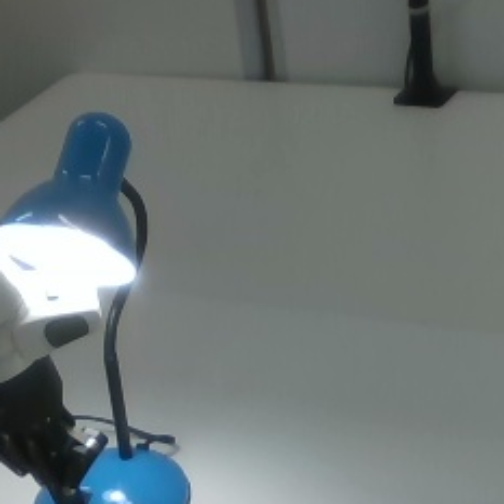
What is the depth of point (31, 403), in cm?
99.6
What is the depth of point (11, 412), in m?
0.99
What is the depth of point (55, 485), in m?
1.08
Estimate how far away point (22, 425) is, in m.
1.00
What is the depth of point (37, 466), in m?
1.06
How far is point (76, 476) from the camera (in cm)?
105.2
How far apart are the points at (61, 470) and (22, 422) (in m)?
0.09
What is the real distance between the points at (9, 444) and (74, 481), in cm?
6.0
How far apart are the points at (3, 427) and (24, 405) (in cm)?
2.6
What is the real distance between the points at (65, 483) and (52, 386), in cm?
9.8
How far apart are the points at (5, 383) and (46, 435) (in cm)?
6.6
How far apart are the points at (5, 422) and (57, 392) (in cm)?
4.7
